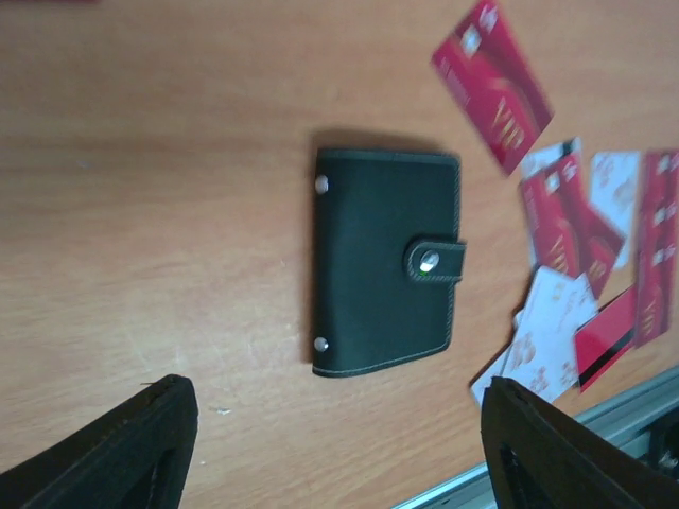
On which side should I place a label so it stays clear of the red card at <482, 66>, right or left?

Left.

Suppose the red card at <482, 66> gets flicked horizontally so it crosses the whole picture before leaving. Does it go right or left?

Left.

